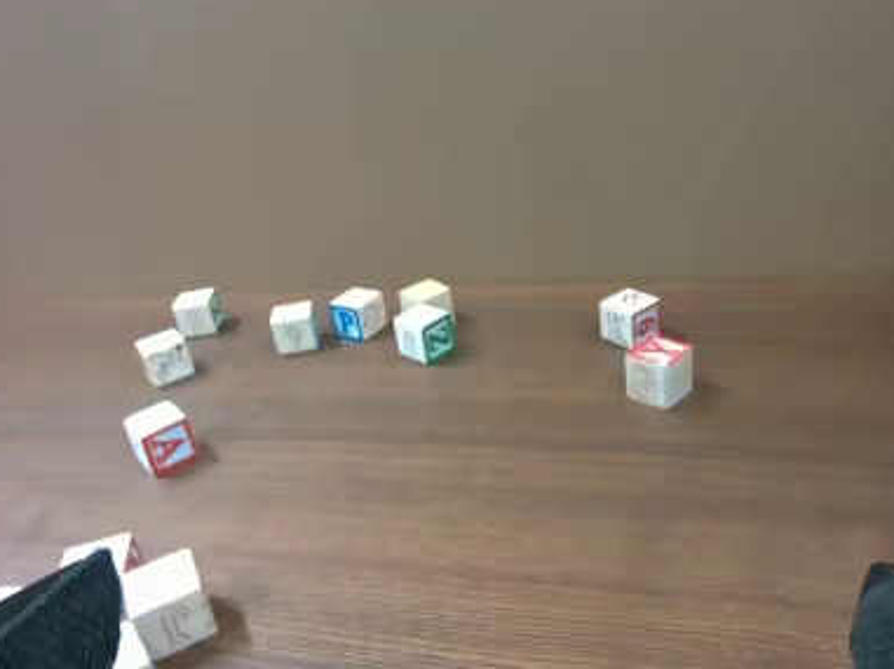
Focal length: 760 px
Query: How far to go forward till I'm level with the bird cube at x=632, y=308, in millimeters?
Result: 395mm
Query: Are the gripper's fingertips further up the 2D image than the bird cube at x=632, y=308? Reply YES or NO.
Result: NO
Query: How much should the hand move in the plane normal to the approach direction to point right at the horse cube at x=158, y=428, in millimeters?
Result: Left by 197mm, then down by 174mm
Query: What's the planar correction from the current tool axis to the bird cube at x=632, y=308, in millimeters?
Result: Right by 94mm, then down by 133mm
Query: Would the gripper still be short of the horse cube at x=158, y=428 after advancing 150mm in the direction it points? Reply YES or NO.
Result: YES
